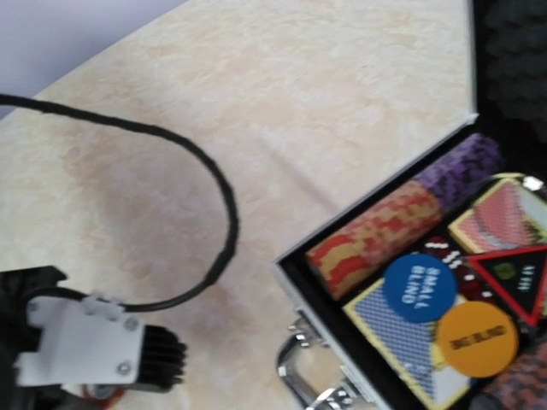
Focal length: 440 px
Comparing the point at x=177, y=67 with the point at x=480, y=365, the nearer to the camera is the point at x=480, y=365.
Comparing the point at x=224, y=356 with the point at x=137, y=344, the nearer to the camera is the point at x=137, y=344.
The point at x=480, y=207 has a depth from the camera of 294 mm.
